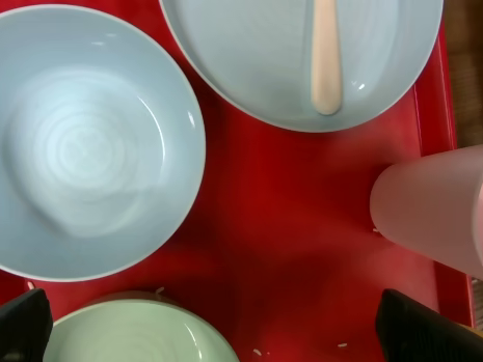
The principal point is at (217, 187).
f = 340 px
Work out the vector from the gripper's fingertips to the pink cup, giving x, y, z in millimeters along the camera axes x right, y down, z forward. (110, -28, 55)
